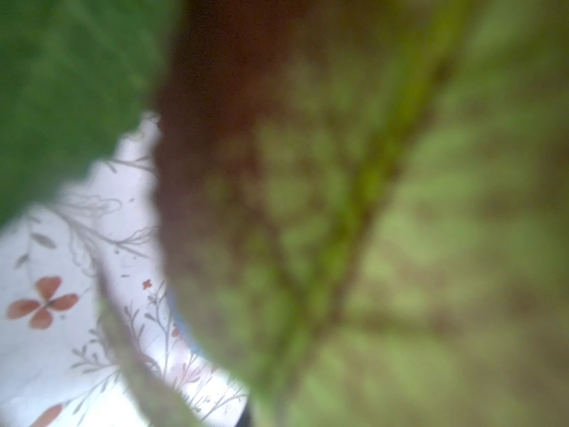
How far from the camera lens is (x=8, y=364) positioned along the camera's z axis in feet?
0.21

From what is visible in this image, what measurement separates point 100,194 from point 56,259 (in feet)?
0.07

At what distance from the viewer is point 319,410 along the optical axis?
0.198 ft

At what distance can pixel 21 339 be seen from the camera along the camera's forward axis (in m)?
0.07

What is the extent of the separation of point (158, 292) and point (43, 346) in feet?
0.11

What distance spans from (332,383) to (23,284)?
0.08 metres

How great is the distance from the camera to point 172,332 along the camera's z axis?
0.11m

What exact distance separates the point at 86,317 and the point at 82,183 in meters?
0.04

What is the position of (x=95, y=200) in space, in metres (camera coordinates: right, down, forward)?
(-0.058, -0.004, 0.075)

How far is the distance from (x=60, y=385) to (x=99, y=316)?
2.0 cm

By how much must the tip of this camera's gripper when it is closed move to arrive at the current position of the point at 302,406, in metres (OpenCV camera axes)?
(0.002, -0.006, -0.039)

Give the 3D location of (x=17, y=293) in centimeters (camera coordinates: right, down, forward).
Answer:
(-6.9, 1.9, 6.3)

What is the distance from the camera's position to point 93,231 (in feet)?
0.25

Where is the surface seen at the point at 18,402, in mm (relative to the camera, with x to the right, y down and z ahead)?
(-73, 49, 67)

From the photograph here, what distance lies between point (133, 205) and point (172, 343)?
0.06 metres

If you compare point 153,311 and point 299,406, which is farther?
point 153,311

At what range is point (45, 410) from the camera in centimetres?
7.3

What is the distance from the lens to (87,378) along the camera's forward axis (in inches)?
3.19

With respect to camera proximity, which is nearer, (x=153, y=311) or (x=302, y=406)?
(x=302, y=406)

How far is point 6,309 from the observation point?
62mm

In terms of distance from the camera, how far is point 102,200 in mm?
76

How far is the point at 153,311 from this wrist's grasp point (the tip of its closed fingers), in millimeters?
56
